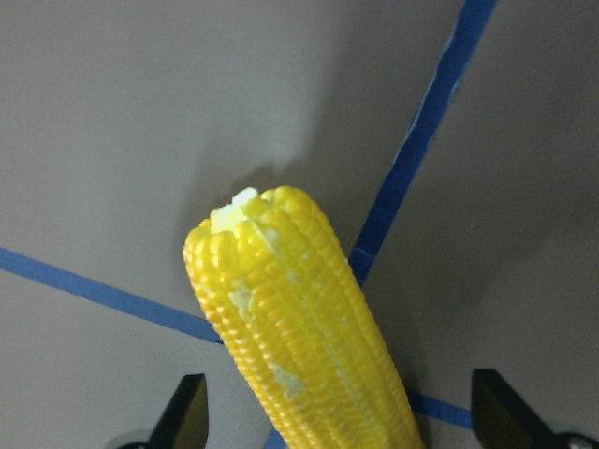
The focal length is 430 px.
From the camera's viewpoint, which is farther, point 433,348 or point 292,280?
point 433,348

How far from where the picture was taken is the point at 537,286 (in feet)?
0.582

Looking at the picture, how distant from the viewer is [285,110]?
0.525 feet

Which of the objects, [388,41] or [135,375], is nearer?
[388,41]

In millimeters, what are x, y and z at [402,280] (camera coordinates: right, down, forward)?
(42, 22, 179)

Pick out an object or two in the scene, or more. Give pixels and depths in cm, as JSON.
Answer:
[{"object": "corn", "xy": [299, 327], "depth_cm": 13.3}]

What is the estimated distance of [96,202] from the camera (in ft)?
0.572

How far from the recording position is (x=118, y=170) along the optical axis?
170mm

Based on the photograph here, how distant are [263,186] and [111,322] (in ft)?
0.304

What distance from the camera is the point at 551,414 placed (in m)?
0.197

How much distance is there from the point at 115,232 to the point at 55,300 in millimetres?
45

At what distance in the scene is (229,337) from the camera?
0.139 m

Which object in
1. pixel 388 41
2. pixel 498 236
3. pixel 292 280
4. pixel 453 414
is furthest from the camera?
pixel 453 414

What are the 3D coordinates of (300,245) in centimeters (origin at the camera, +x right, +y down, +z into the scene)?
(0.0, 0.6, 13.2)

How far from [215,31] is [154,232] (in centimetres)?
8.1

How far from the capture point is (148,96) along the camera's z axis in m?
0.161

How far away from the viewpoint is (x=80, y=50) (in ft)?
0.514

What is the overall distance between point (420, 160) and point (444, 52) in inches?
1.50
